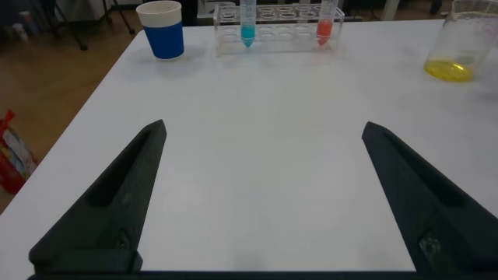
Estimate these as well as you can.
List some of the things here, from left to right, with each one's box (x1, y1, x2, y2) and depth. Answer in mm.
1. blue paper cup: [136, 1, 184, 60]; 421 mm
2. clear plastic tube rack: [213, 4, 344, 56]; 518 mm
3. tube with blue liquid: [240, 0, 256, 48]; 457 mm
4. tube with red liquid: [317, 0, 338, 46]; 485 mm
5. glass beaker: [424, 0, 498, 82]; 364 mm

